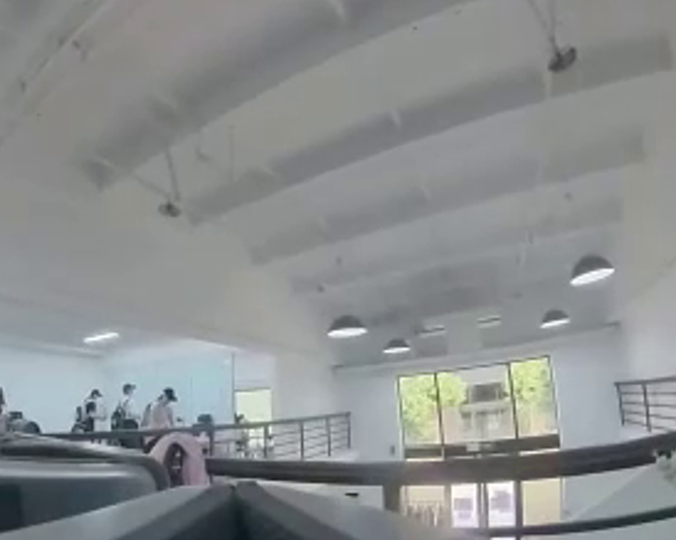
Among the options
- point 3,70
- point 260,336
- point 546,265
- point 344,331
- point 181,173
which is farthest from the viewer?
point 546,265

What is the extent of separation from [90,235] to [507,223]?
5.62 m

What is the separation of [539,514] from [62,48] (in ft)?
34.05

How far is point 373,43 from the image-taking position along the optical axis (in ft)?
8.54

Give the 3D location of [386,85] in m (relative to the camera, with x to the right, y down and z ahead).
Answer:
(0.482, -1.657, 3.307)

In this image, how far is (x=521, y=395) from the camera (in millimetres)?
7398

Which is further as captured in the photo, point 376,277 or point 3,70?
point 376,277

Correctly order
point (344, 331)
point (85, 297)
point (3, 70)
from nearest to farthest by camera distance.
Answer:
point (3, 70)
point (85, 297)
point (344, 331)

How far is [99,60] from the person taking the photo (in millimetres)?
2260

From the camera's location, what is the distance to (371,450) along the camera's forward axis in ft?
24.99

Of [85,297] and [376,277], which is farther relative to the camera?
[376,277]

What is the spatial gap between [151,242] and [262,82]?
2461 mm

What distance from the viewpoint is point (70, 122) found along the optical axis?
2666 millimetres

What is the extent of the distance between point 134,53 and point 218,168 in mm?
1769

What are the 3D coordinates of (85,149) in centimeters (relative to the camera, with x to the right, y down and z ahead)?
(-239.2, -126.3, 302.3)

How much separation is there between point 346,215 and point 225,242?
1.81 metres

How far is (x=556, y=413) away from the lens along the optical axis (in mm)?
7143

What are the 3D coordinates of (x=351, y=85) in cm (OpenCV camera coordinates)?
(17.3, -164.3, 324.9)

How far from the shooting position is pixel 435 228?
5.69 metres

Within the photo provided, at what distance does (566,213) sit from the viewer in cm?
547.9

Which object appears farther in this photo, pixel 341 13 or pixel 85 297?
pixel 85 297

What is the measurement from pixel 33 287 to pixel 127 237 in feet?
4.26

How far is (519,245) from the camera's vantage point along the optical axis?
19.259 feet
